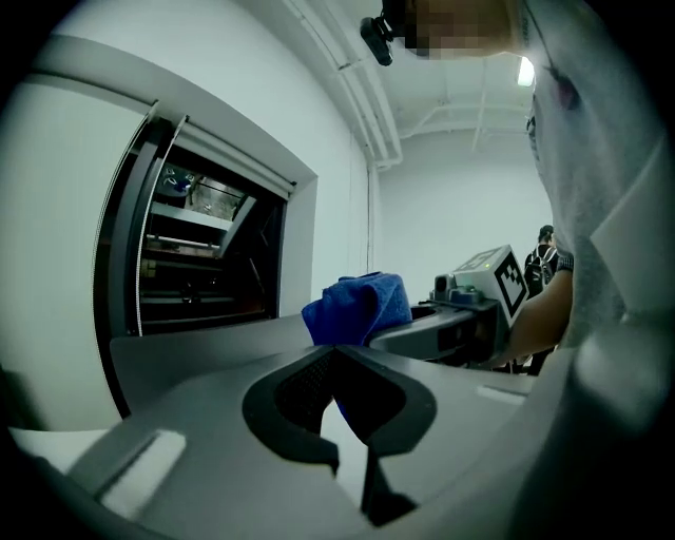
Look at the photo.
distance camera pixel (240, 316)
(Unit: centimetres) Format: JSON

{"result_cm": 79.0}

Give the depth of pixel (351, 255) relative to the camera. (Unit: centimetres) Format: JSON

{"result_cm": 136.0}

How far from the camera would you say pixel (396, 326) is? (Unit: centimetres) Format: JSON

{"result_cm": 12.2}

